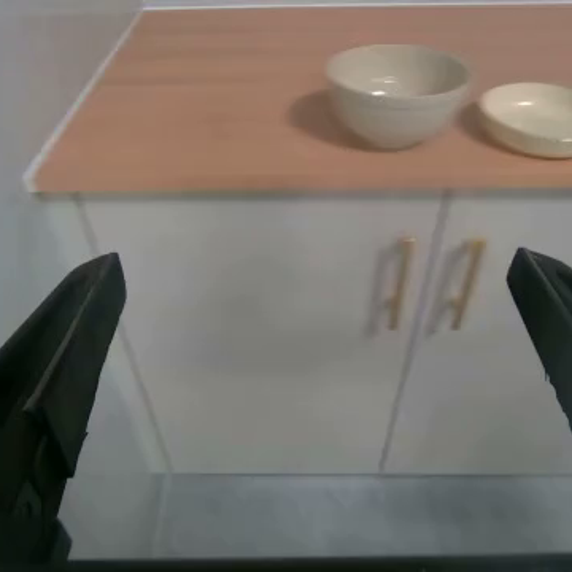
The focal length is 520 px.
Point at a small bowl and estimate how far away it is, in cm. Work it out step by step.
Location: (398, 108)
Opposite edges: (332, 96), (464, 96)
Size in the image = 464 - 332 = 132 px
Physical size ≈ 12.3 cm
Depth = focal length × physical size / size in the image = 520 × 12.3 / 132 = 48.5 cm
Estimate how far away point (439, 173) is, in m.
0.50
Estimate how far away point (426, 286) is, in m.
0.62
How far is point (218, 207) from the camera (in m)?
0.53
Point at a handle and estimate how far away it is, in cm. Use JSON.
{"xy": [461, 301], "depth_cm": 64.1}
